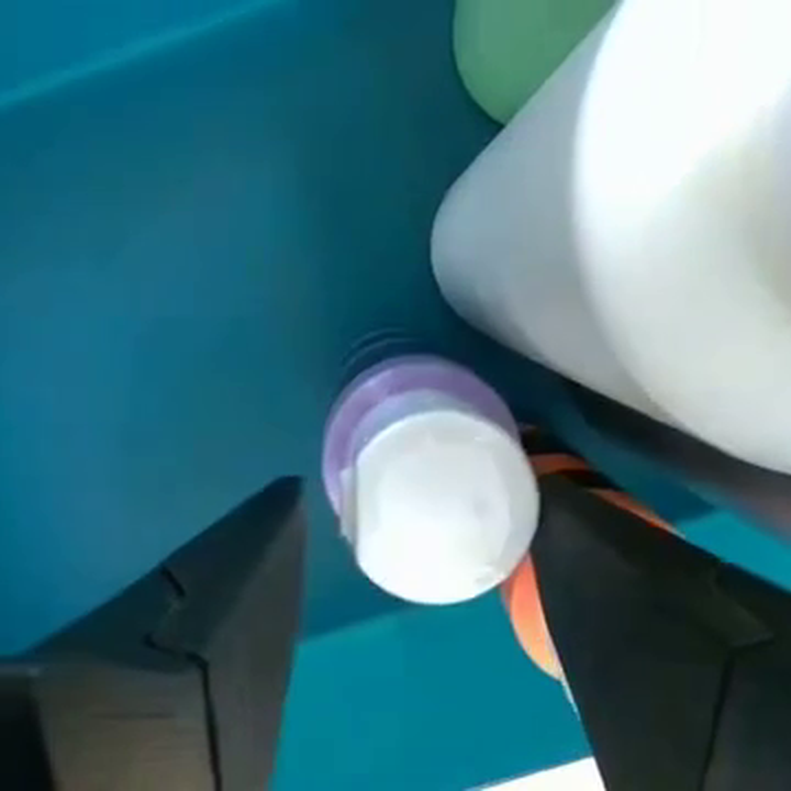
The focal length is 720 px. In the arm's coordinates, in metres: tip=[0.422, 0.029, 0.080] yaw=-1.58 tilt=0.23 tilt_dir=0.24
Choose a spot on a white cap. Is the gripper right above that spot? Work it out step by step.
White cap: pixel (444, 493)
Spot straight below the gripper: (433, 513)
Gap right in the image ≈ 0.001 m
Gap up in the image ≈ 0.008 m
Image right, in the arm's axes = (cos(yaw), sin(yaw)) = (cos(-1.58), sin(-1.58)) = (-0.009, -1.000)
Image up, in the arm's axes = (-sin(yaw), cos(yaw)) = (1.000, -0.009)
Move = gap right * image right + gap up * image up = 0.001 * (-0.009, -1.000) + 0.008 * (1.000, -0.009) = (0.008, -0.001) m
Goal = tip + move = (0.422, 0.029) + (0.008, -0.001) = (0.430, 0.028) m
Distance to move = sqrt(0.008^2 + (-0.001)^2) = 0.008 m
Lined up (within 0.02 m)? 0.008 < 0.02, so yes
